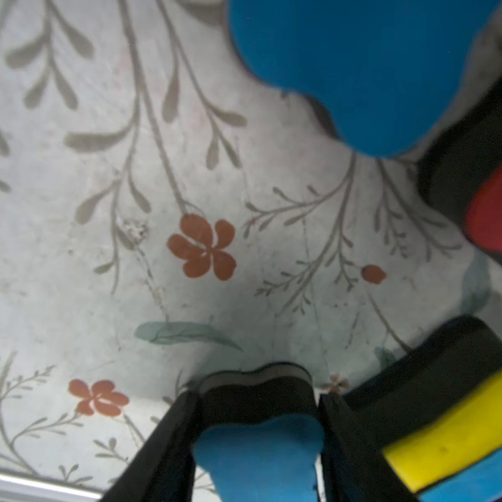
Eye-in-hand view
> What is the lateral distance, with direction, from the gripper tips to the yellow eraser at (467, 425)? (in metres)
Lining my fingers up with the yellow eraser at (467, 425) takes a sideways move of 0.062 metres to the right.
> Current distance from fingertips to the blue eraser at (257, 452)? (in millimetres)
The distance separating the blue eraser at (257, 452) from the fingertips is 14 millimetres.
